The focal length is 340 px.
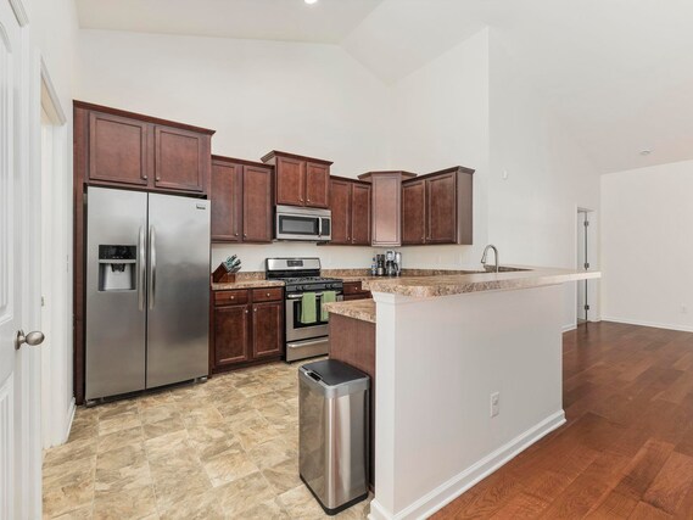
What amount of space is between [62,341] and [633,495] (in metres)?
3.57

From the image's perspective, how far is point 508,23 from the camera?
391 cm

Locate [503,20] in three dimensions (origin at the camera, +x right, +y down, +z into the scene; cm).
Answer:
(184, -279, 389)

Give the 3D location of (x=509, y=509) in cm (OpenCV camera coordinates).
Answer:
(80, 122, 163)

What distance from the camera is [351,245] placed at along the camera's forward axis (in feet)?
16.7

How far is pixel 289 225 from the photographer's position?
4.28 metres

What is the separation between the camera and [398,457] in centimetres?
153

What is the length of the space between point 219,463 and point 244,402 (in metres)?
0.86

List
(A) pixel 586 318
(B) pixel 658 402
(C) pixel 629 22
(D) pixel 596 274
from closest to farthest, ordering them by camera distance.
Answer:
(D) pixel 596 274
(B) pixel 658 402
(C) pixel 629 22
(A) pixel 586 318

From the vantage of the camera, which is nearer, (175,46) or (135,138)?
(135,138)

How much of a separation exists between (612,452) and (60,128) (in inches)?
166

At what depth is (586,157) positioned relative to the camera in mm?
5931

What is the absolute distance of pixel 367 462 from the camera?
5.77 feet

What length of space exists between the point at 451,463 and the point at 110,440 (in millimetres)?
2224

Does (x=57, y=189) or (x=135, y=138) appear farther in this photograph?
(x=135, y=138)

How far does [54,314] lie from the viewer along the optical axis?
2357 millimetres

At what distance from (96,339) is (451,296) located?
2.84 m

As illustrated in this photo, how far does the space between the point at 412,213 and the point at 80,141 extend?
143 inches

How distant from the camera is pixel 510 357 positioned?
2.04 meters

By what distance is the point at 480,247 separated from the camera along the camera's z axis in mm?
4239

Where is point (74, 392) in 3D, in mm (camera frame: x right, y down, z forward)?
(-2168, 1065, 2855)

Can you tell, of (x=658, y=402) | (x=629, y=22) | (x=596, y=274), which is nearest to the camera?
(x=596, y=274)

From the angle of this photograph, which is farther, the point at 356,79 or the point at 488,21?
the point at 356,79
